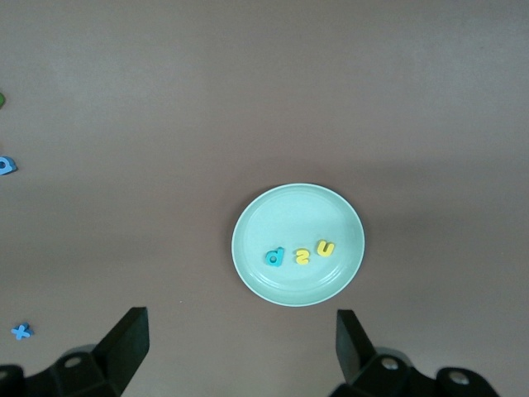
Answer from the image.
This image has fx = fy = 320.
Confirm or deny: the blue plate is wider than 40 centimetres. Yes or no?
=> no
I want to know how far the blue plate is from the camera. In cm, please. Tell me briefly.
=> 48.5 centimetres or so.
